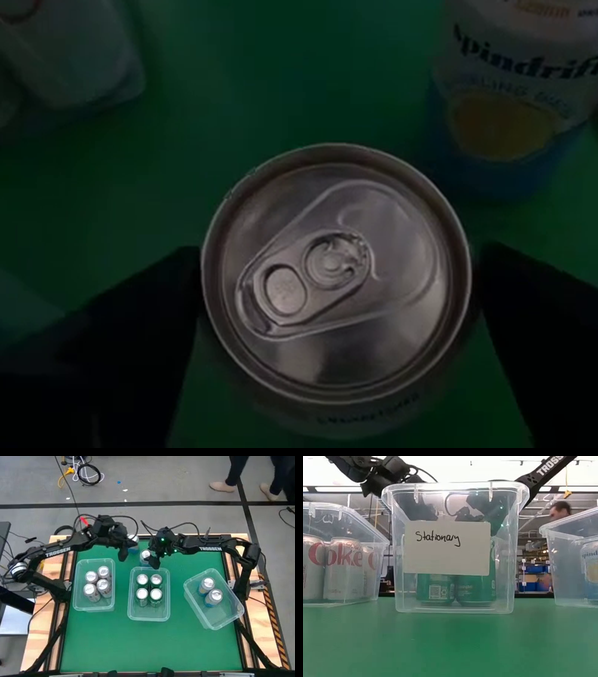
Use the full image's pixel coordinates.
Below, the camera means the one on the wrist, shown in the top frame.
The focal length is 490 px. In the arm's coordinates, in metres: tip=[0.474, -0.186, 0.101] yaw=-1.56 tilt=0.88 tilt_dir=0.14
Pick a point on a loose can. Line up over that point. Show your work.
Loose can: at (334, 278)
Going straight down, the gripper lands at: (329, 265)
Offset right in the picture: about 0.001 m
Offset up in the picture: about -0.003 m
Picture right, in the arm's axes = (cos(yaw), sin(yaw)) = (cos(-1.56), sin(-1.56)) = (0.011, -1.000)
Picture up, in the arm's axes = (-sin(yaw), cos(yaw)) = (1.000, 0.011)
Move = offset right * picture right + offset up * picture up = 0.001 * (0.011, -1.000) + (-0.003) * (1.000, 0.011) = (-0.003, -0.001) m
Target = tip + move = (0.474, -0.186) + (-0.003, -0.001) = (0.471, -0.187) m
Length of the move = sqrt((-0.003)^2 + (-0.001)^2) = 0.003 m
Already lined up (within 0.02 m)? 0.003 < 0.02, so yes
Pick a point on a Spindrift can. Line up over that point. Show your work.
Spindrift can: at (546, 39)
Going straight down, the gripper lands at: (329, 265)
Offset right in the picture: about 0.066 m
Offset up in the picture: about 0.068 m
Picture right, in the arm's axes = (cos(yaw), sin(yaw)) = (cos(-1.56), sin(-1.56)) = (0.011, -1.000)
Picture up, in the arm's axes = (-sin(yaw), cos(yaw)) = (1.000, 0.011)
Move = offset right * picture right + offset up * picture up = 0.066 * (0.011, -1.000) + 0.068 * (1.000, 0.011) = (0.069, -0.065) m
Target = tip + move = (0.474, -0.186) + (0.069, -0.065) = (0.543, -0.251) m
Length of the move = sqrt(0.069^2 + (-0.065)^2) = 0.095 m
Already lined up (within 0.02 m)? 0.095 >= 0.02, so no
